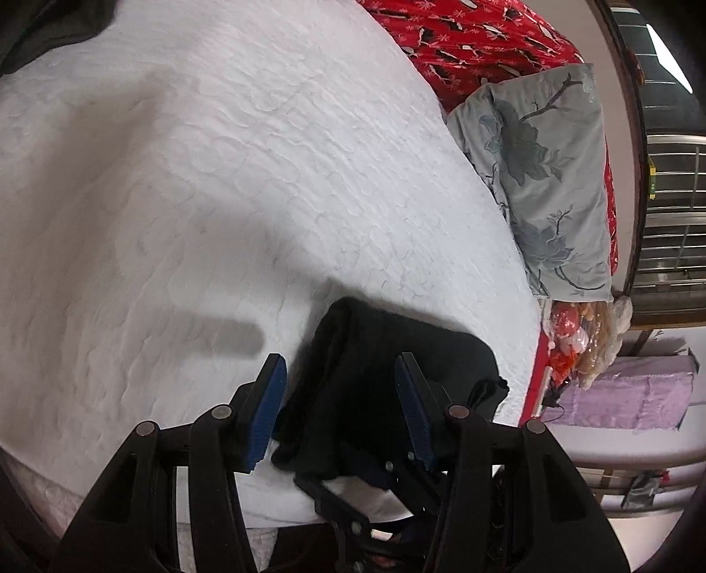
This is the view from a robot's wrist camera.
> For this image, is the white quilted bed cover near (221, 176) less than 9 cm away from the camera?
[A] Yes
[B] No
B
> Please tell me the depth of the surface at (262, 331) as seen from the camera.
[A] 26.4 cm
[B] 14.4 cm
B
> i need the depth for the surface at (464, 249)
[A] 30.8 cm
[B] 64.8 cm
A
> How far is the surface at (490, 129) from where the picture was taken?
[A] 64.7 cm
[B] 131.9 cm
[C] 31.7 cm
C
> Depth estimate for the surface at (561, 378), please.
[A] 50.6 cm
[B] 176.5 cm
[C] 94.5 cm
C
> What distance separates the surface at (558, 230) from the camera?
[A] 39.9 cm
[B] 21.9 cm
A
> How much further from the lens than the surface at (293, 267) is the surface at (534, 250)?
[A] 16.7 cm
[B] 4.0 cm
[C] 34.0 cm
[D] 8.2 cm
C
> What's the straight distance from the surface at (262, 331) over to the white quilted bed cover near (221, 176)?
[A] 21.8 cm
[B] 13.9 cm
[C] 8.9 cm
C
